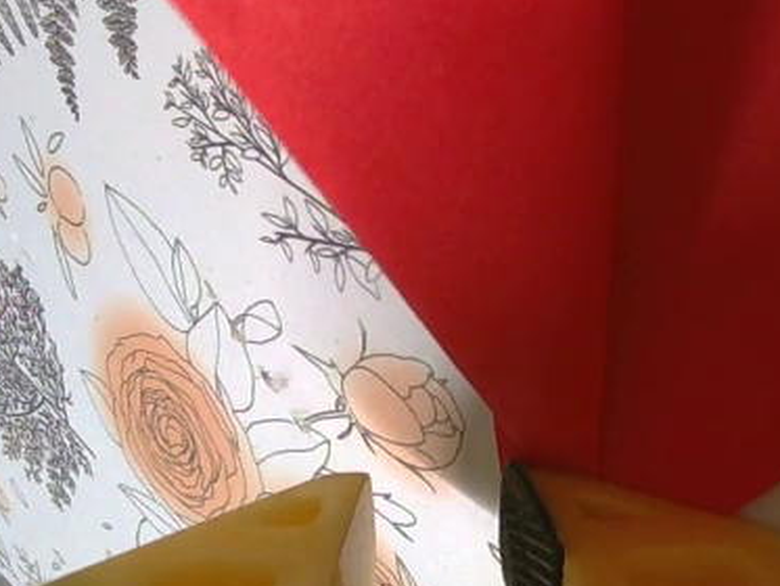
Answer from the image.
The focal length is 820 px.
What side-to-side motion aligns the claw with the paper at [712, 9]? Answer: 0.7 inches right, approximately.
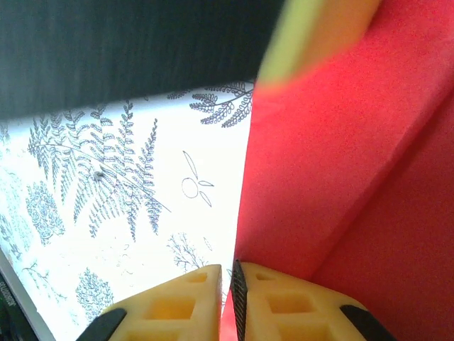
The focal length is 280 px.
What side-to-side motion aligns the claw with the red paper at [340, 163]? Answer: 1.0 inches right, approximately.
